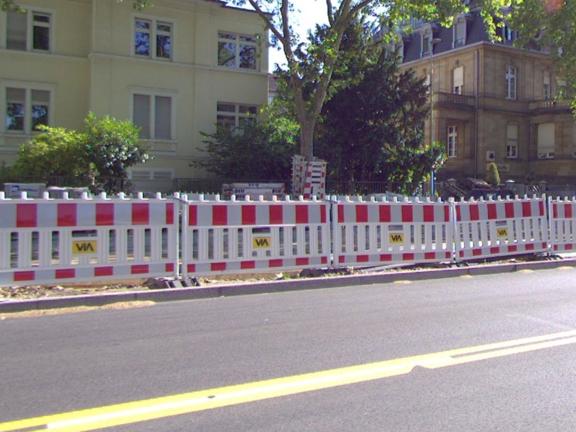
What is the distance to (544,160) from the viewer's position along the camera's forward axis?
40257 millimetres

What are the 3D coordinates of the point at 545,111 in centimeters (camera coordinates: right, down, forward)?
(1798, -696, 4008)

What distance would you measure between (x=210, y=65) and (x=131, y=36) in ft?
12.8

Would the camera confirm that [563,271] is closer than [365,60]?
Yes

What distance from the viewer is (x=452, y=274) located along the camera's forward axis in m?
9.03

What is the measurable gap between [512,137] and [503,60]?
528 cm

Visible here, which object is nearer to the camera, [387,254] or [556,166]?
[387,254]

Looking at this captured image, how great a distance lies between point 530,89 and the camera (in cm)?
4186

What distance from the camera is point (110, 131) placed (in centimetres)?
2382

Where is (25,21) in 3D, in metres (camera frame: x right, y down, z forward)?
(-11.70, -8.38, 27.37)

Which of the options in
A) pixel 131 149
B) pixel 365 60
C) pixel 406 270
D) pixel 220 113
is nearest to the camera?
pixel 406 270

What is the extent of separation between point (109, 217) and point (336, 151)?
892 inches

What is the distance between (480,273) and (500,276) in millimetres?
383

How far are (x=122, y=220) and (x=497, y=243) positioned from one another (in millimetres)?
6135

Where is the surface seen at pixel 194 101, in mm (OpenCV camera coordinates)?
(-4492, -5353, 29314)

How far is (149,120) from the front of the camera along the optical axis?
28.5m

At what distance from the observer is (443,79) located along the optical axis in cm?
4301

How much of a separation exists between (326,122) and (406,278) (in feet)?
72.1

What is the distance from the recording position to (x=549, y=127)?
40415 mm

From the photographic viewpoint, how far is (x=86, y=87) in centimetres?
2871

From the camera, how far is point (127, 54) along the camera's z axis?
27.8 m

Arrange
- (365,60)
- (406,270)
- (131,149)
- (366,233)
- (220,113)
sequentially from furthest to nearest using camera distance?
(220,113), (365,60), (131,149), (366,233), (406,270)

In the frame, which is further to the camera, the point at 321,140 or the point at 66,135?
the point at 321,140
